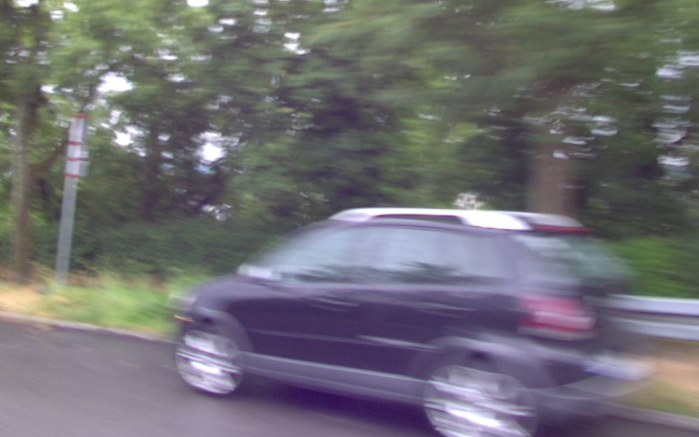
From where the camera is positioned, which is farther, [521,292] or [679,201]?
[679,201]

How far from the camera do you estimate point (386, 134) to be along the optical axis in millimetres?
15279

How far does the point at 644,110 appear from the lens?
9866mm

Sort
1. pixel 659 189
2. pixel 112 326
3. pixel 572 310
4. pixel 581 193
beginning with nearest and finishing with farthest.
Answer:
pixel 572 310 → pixel 112 326 → pixel 581 193 → pixel 659 189

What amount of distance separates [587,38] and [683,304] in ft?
7.61

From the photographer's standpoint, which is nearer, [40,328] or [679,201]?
[40,328]

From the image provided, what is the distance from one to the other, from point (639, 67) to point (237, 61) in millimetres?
6022

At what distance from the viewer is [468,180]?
11818 mm

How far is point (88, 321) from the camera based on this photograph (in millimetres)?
10498

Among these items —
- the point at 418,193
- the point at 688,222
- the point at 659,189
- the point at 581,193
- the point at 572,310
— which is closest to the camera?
the point at 572,310

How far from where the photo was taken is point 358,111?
15269mm

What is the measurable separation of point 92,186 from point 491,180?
38.3 feet

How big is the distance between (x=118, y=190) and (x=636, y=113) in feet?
40.7

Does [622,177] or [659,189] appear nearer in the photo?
[622,177]

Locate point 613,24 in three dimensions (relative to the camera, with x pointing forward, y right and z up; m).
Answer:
(6.73, 2.15, 1.56)

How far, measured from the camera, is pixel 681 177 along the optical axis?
13.2 meters

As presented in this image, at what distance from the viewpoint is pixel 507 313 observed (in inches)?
196

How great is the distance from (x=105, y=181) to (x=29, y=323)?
5785 mm

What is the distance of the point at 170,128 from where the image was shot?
687 inches

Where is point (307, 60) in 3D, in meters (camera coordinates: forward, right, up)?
(13.11, -0.71, 2.55)

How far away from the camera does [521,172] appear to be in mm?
11743

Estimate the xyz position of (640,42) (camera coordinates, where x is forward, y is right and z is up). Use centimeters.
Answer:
(794, 279, 166)

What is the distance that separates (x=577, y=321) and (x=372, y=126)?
9.66 meters
